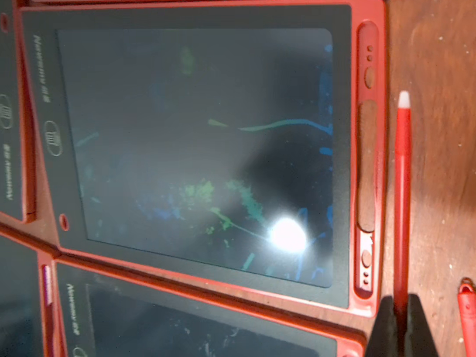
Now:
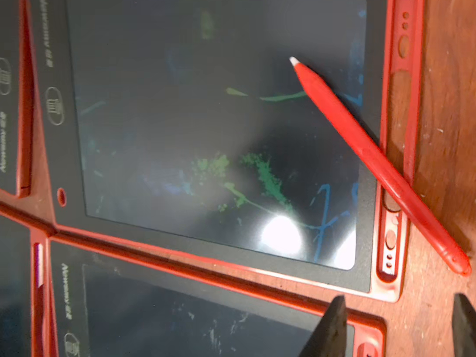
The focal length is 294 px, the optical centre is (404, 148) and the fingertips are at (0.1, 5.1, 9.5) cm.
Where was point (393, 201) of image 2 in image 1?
[366, 222]
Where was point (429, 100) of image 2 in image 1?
[396, 127]
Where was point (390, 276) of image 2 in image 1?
[367, 293]
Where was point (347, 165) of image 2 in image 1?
[321, 190]
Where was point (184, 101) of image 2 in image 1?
[171, 131]
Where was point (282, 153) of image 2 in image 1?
[262, 179]
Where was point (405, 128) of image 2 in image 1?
[374, 154]
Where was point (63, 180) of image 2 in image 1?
[64, 206]
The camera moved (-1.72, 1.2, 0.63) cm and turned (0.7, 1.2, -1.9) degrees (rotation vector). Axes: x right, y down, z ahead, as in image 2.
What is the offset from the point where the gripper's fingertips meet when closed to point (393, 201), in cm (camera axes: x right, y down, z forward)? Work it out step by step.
Same point in image 1: (366, 222)
Lens distortion: small
With the camera's turn undone = (366, 222) rotated by (-0.7, -1.2, 1.9) degrees = (357, 225)
Shift in x = 357 - 393 = -36 px
Pixels from centre = 357 - 404 = -47 px
Depth = (focal length · move right - pixels from centre · move ahead) / shift = (294 · (-1.72) - (-47) · 0.63) / (-36) = (-505.68 - (-29.61)) / (-36) = -476.07 / (-36) = 13.2 cm
Right of the camera ≈ -0.5 cm
Down from the camera ≈ 2.2 cm
Offset = (right, down, depth) - fingertips = (-0.5, 2.2, 13.2) - (0.1, 5.1, 9.5) = (-0.6, -2.9, 3.7) cm
Between the fingers? no
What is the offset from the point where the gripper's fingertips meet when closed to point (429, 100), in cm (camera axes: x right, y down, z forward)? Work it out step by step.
Same point in image 1: (396, 127)
Lens distortion: small
With the camera's turn undone = (396, 127) rotated by (-0.7, -1.2, 1.9) degrees = (390, 130)
Shift in x = 390 - 429 = -39 px
Pixels from centre = 390 - 404 = -14 px
Depth = (focal length · move right - pixels from centre · move ahead) / shift = (294 · (-1.72) - (-14) · 0.63) / (-39) = (-505.68 - (-8.82)) / (-39) = -496.86 / (-39) = 12.7 cm
Right of the camera ≈ 1.1 cm
Down from the camera ≈ -1.9 cm
Offset = (right, down, depth) - fingertips = (1.1, -1.9, 12.7) - (0.1, 5.1, 9.5) = (1.0, -7.0, 3.2) cm
Between the fingers? no
